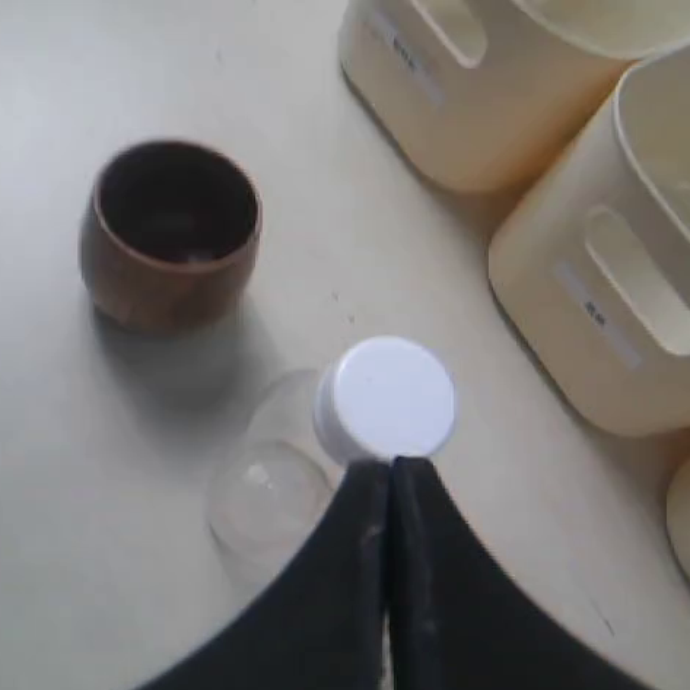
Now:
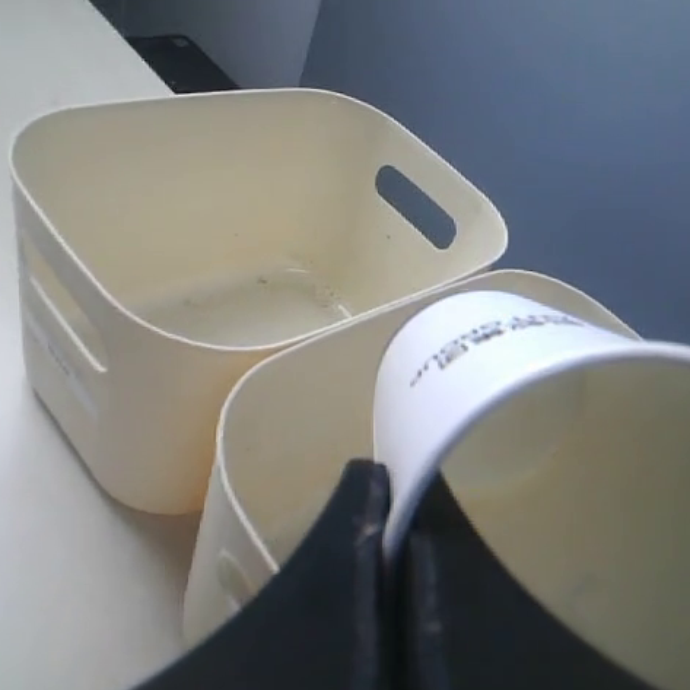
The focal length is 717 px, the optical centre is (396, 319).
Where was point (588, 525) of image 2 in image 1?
out of view
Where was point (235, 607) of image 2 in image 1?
[586, 255]
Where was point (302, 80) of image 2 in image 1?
out of view
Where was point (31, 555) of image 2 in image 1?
[372, 212]
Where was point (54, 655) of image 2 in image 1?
[402, 284]
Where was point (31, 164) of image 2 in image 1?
out of view
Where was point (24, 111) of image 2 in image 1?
out of view
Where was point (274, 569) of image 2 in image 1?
[667, 220]
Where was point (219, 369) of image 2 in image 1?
[586, 69]
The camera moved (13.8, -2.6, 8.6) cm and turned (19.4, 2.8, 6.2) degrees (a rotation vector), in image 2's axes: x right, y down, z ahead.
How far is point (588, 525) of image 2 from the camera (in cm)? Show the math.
In image 1: out of view, so can't triangulate
Depth ≈ 16.2 cm
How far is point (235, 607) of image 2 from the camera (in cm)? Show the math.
In image 1: (586, 255)
Lens distortion: small
With the camera's turn undone = (586, 255) rotated by (-19.4, -2.8, -6.2) degrees = (558, 482)
Shift in x = 558 − 235 = 323 px
Pixels from centre = 558 − 396 = 162 px
Depth = (focal length × move right − pixels from centre × move ahead) ÷ shift = (717 × 13.8 − 162 × 8.6) ÷ 323 = (9894.6 − 1393.2) ÷ 323 = 8501.4 ÷ 323 = 26.3 cm
